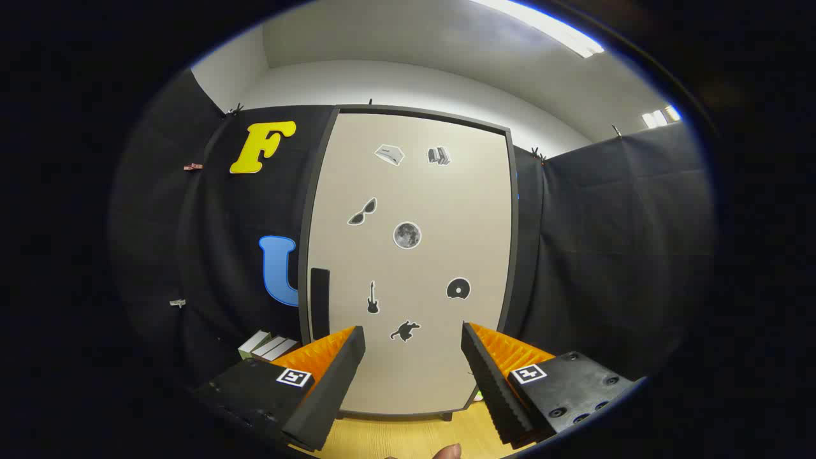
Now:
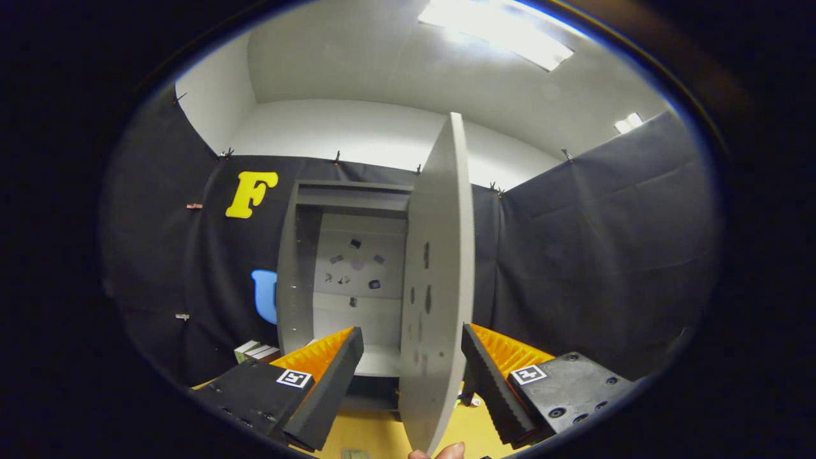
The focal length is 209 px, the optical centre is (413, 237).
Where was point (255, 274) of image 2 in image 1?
[264, 241]
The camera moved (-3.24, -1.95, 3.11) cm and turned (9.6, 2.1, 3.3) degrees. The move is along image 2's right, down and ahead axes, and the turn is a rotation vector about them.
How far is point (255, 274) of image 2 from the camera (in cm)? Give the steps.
Match in image 1: (264, 241)
Lens distortion: too large to triangulate
Depth ≈ 76.5 cm
